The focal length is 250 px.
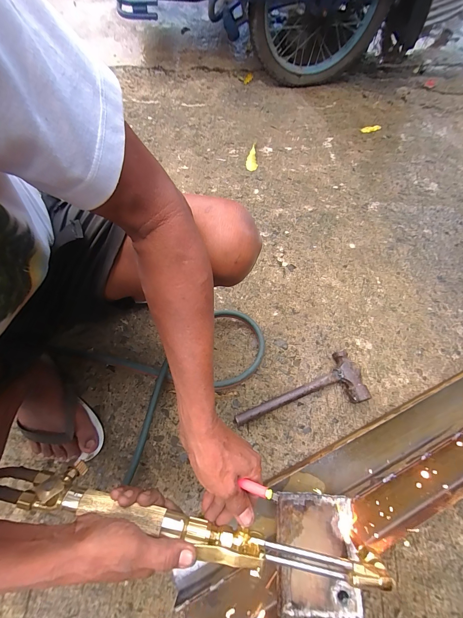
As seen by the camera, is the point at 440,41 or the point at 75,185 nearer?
the point at 75,185

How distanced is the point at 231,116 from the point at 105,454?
1217 mm

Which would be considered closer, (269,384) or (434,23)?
(269,384)

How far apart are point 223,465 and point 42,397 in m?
0.368

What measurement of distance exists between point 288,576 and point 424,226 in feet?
2.820

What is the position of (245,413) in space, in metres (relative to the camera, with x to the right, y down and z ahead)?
(0.027, 0.199, 0.486)

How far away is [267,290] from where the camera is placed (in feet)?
2.080

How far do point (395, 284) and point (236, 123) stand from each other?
0.866m

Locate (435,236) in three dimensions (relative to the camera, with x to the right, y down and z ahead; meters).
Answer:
(0.567, -0.201, 0.708)

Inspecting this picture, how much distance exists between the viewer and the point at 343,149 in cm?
90.0

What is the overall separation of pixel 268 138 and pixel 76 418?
105.9cm

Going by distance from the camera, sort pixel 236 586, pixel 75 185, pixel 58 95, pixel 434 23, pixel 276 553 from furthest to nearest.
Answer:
1. pixel 434 23
2. pixel 236 586
3. pixel 276 553
4. pixel 75 185
5. pixel 58 95

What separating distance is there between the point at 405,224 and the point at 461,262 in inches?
6.75

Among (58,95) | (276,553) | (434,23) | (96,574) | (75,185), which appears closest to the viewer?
(58,95)

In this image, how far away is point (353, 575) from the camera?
296 millimetres

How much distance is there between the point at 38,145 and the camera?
0.148 meters

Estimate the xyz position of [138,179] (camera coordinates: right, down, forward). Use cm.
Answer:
(-7.6, -10.6, 21.0)

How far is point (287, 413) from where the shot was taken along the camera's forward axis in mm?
504

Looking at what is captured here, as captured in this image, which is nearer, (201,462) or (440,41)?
(201,462)

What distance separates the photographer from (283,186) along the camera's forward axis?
2.671ft

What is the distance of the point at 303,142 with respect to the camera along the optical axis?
0.922m

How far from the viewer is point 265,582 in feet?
1.278

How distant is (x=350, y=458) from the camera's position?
1.539ft
